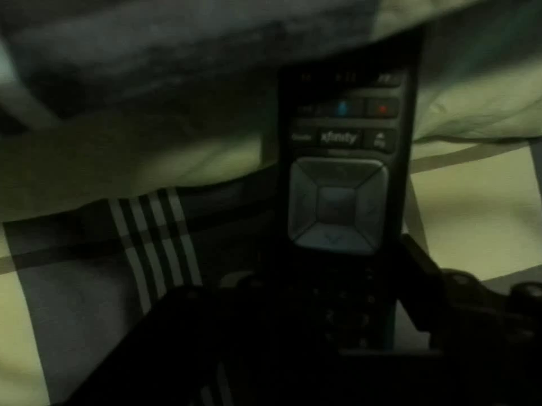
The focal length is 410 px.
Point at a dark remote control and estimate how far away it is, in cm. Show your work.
Position in the image: (348, 92)
Edges: (279, 179), (405, 191)
Apparent size = √((405 - 279)² + (191 - 179)²) = 127 px
Actual size ≈ 4.1 cm
Depth = focal length × actual size / apparent size = 410 × 4.1 / 127 = 13.2 cm
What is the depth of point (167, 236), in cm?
23.6
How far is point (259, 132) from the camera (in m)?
0.18
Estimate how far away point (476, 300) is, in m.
0.11
